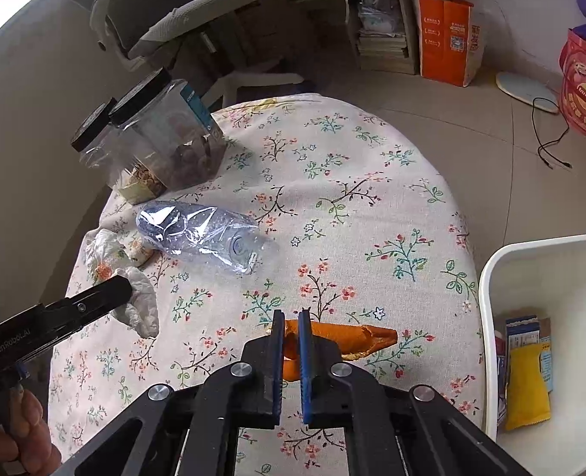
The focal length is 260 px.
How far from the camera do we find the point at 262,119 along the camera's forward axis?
371mm

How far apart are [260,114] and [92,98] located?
3.099 ft

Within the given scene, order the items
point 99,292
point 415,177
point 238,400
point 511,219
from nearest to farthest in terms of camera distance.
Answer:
point 238,400 → point 99,292 → point 415,177 → point 511,219

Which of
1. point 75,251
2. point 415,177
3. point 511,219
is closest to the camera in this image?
point 415,177

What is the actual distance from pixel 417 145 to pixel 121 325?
0.733 meters

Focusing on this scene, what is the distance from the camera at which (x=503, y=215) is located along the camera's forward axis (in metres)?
0.438

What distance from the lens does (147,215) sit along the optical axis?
0.917 feet

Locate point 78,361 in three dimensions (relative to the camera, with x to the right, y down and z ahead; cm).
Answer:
(-33.1, 18.3, 27.1)

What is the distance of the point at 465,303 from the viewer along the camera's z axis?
16.6 cm

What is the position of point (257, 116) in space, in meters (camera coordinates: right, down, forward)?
(-0.055, -0.189, 0.378)

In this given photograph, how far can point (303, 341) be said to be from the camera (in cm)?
9.3

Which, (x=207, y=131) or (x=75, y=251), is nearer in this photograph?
(x=207, y=131)

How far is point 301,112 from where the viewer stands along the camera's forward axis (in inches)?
13.87

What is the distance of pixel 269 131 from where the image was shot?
35.3 cm

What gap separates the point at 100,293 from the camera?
12.8 cm

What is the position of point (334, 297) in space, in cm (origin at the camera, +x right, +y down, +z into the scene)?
(3.4, 4.8, 20.8)

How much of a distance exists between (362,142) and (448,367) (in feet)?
0.862

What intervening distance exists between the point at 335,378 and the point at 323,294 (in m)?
0.142

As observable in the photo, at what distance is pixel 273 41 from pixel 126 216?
110.7 cm

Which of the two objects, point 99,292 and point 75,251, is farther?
point 75,251

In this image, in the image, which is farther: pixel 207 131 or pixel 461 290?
pixel 207 131

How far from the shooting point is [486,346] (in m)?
0.141

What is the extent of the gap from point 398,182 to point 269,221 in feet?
0.445
